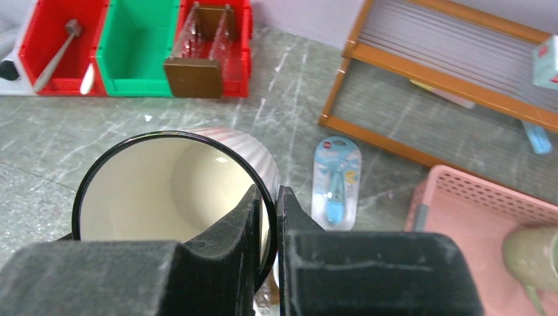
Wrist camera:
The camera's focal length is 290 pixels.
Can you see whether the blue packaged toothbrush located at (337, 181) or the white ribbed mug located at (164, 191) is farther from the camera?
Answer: The blue packaged toothbrush
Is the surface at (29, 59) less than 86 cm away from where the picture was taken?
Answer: Yes
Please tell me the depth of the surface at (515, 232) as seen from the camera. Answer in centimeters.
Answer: Approximately 43.6 cm
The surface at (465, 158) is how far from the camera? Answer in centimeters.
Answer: Approximately 49.2 cm
